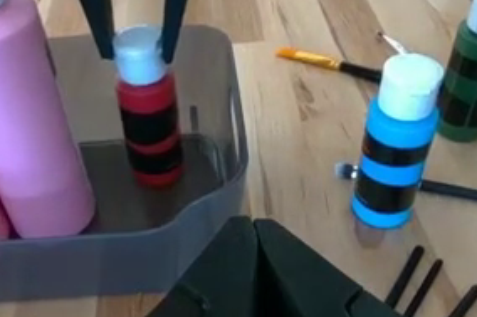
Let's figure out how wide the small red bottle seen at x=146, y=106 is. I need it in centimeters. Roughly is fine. Roughly 3 cm.
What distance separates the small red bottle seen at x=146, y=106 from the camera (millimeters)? The depth is 294 mm.
